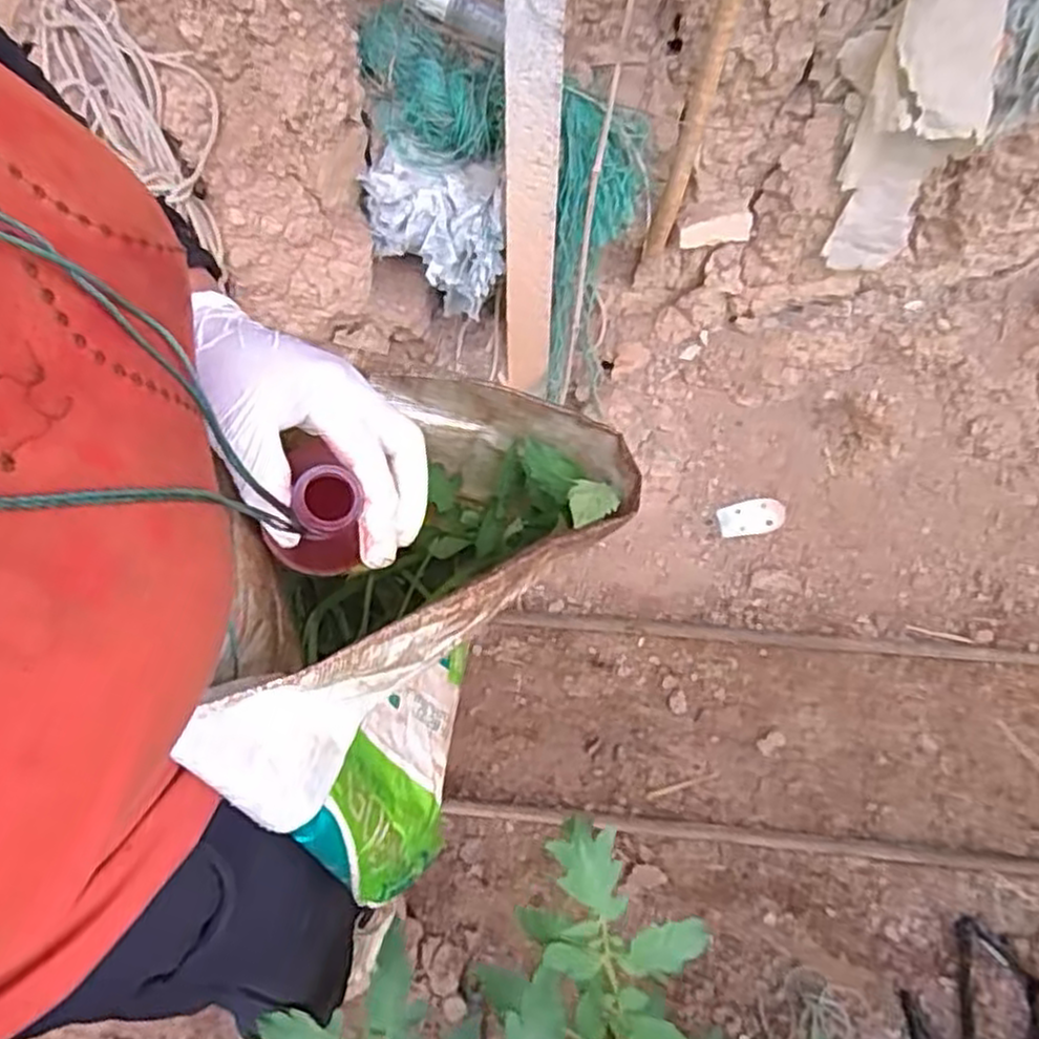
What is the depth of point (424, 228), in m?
1.159
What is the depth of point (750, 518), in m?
1.348
